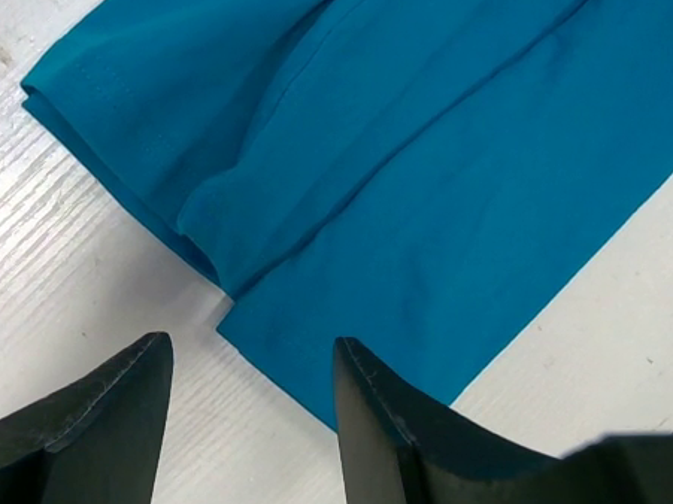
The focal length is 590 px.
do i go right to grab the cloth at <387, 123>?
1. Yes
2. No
1. Yes
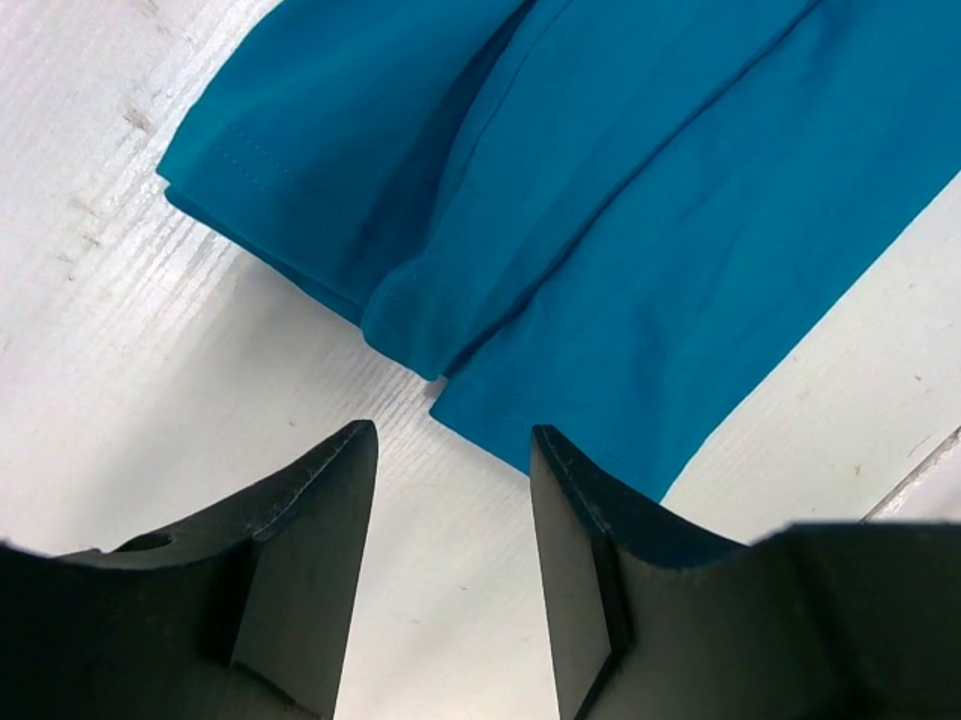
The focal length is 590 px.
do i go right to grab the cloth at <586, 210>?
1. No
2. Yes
2. Yes
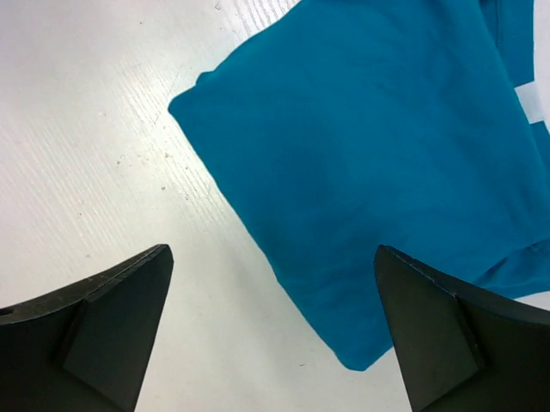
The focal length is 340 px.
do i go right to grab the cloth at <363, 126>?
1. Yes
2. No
1. Yes
